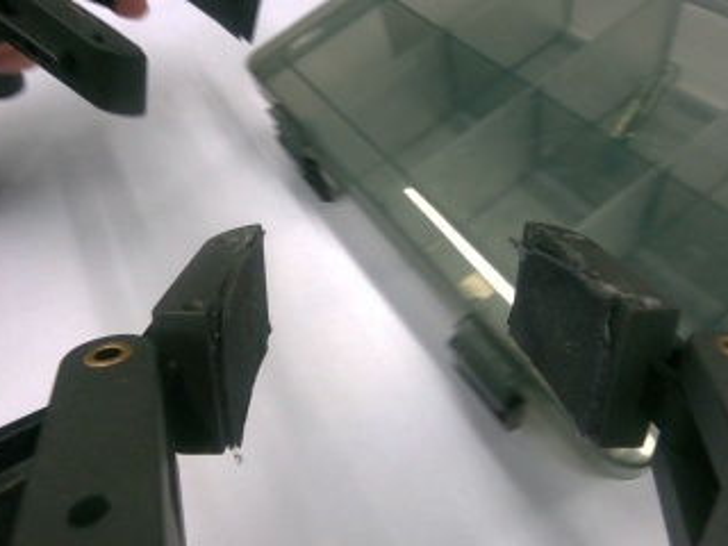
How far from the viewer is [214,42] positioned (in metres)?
0.31

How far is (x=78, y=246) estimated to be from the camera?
25.0 cm

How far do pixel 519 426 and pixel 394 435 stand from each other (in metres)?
0.04

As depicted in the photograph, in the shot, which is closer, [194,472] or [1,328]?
[194,472]

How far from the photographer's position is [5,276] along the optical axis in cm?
25.7

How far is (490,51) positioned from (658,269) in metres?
0.11

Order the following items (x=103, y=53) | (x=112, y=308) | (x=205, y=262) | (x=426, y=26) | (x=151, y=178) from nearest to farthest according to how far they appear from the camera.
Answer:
(x=205, y=262)
(x=103, y=53)
(x=426, y=26)
(x=112, y=308)
(x=151, y=178)

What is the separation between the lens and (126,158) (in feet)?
0.90

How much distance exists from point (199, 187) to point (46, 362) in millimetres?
106

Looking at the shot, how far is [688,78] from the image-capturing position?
18.8 cm

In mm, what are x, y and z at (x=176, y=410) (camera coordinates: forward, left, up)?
(72, 28, -20)

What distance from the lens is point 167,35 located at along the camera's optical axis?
12.86 inches

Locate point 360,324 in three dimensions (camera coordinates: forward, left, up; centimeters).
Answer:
(18.3, 0.1, -1.9)

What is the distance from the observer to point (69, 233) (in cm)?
25.8

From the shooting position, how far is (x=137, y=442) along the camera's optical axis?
0.05 m

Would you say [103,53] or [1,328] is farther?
[1,328]

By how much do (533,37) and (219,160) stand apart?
0.16 meters
